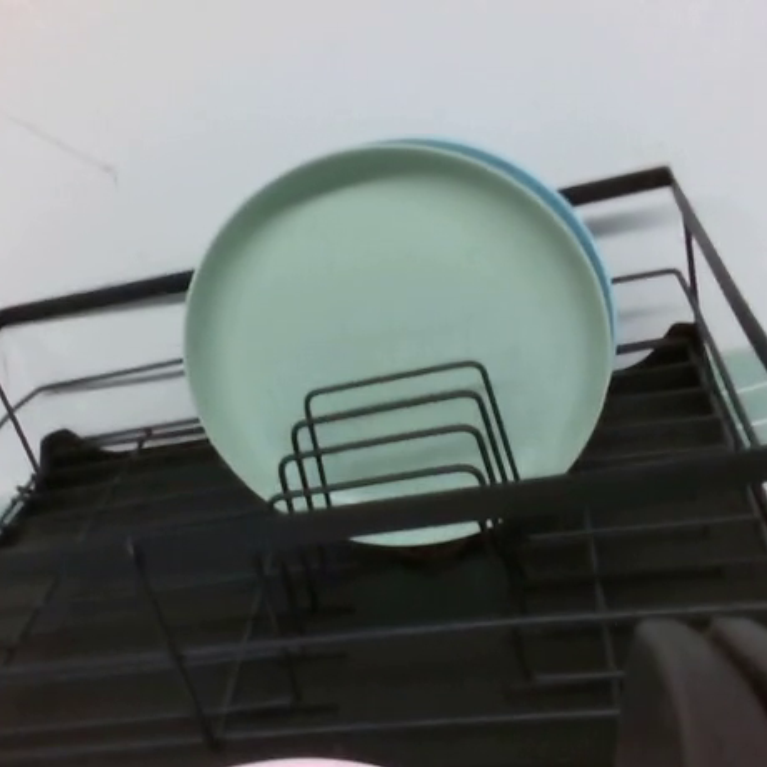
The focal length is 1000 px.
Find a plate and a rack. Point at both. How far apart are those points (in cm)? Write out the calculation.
Plate: at (402, 259), depth ≈ 46.9 cm
Rack: at (491, 662), depth ≈ 39.9 cm
Gap across the image ≈ 17.2 cm
Depth gap = 46.9 − 39.9 = 7.0 cm
Distance = √(gap across the image² + depth gap²) = √(17.2² + 7.0²) = 18.6 cm
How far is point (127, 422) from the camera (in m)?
0.660
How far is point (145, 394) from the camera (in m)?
0.646
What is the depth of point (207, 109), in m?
0.555
